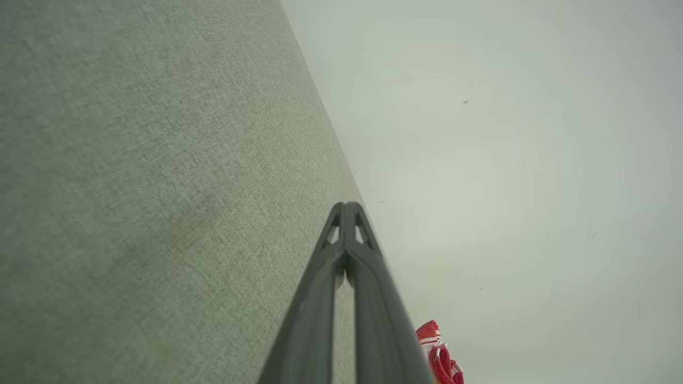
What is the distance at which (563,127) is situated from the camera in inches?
17.51

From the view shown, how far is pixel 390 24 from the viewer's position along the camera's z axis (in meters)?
0.429

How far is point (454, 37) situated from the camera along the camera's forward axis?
0.424 meters
